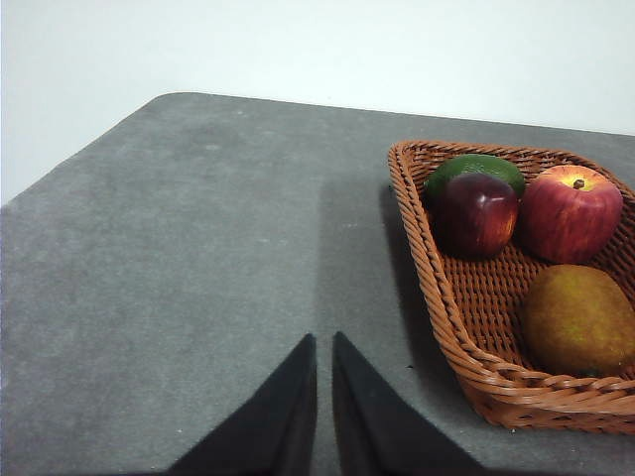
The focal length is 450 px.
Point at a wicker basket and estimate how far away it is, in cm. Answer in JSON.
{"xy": [472, 297], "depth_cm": 31.8}
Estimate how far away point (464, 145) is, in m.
0.43
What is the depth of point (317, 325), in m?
0.30
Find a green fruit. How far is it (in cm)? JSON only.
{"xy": [494, 166], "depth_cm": 38.6}
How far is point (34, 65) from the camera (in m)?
0.68
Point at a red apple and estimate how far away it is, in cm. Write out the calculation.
Location: (570, 205)
Endpoints: (551, 260), (587, 168)
Size in the image = sqrt((587 - 551)^2 + (260 - 168)^2) = 99 px
Actual size ≈ 7.8 cm
Depth = focal length * actual size / size in the image = 450 * 7.8 / 99 = 35.5 cm
